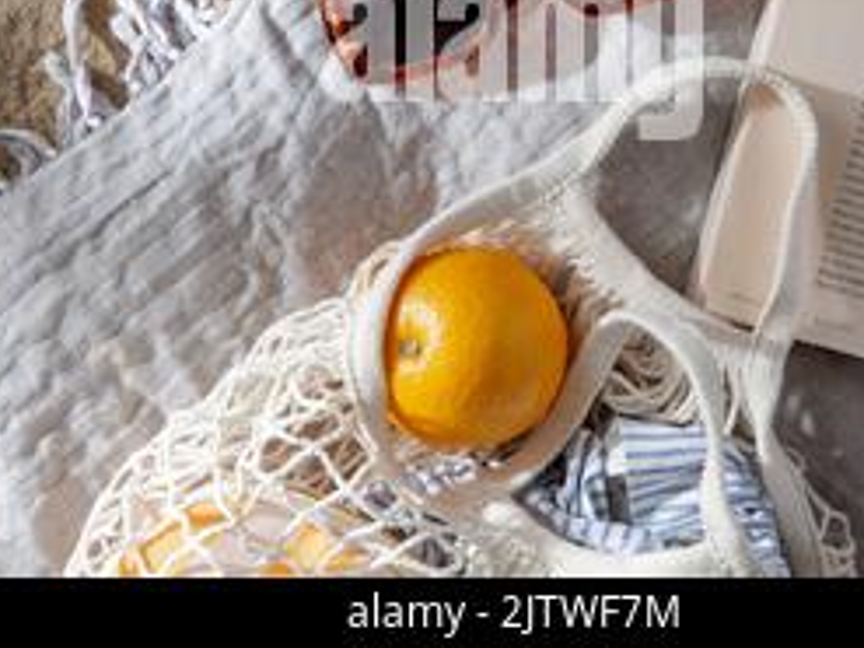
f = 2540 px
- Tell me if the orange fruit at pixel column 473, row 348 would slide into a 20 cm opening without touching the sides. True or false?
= True.
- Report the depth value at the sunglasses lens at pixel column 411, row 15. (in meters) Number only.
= 0.921
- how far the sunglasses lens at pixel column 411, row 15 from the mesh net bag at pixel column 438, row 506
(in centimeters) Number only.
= 17.6
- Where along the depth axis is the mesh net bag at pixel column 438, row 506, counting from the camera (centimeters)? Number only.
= 89.3
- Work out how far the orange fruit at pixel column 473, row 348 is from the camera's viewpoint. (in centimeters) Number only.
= 87.1
